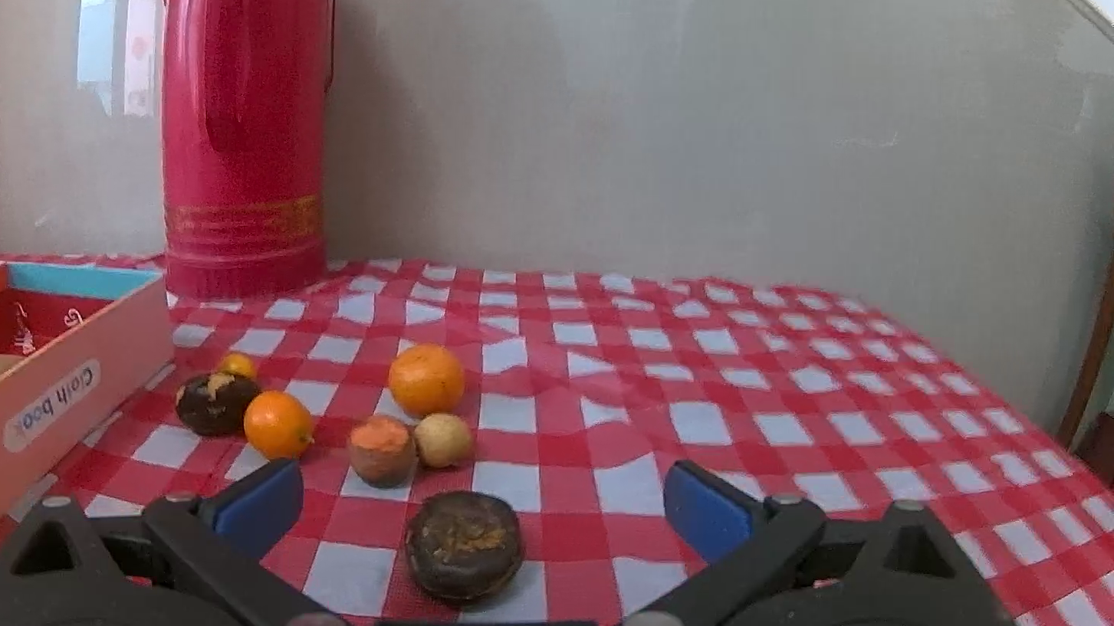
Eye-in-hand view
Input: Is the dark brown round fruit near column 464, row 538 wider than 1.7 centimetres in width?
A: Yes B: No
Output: A
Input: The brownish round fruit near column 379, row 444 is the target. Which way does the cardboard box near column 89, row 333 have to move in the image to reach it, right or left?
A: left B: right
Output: B
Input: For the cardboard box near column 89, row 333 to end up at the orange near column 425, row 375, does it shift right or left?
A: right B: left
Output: A
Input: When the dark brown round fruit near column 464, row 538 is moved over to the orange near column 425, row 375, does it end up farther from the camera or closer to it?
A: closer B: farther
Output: B
